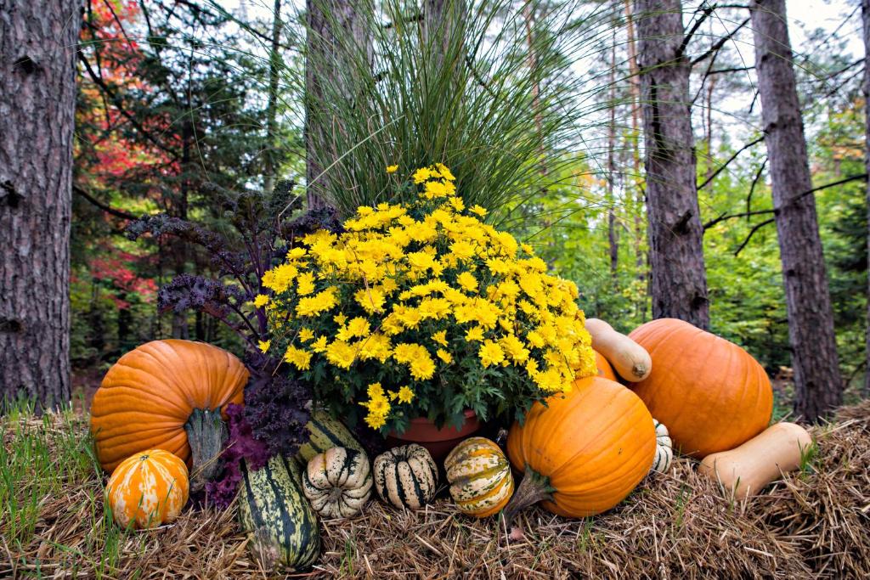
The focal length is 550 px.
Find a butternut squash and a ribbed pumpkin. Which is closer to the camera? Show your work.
Butternut squash: pixel (759, 459), depth ~ 120.9 cm
Ribbed pumpkin: pixel (167, 403), depth ~ 108.0 cm
Depths: 108.0 < 120.9
Closer to the camera: ribbed pumpkin
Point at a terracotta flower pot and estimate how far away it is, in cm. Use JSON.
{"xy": [435, 435], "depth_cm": 107.6}
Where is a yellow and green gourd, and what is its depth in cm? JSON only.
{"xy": [279, 515], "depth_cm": 96.8}
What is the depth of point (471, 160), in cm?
127.4
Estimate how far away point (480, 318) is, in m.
0.967
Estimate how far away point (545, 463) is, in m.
1.031
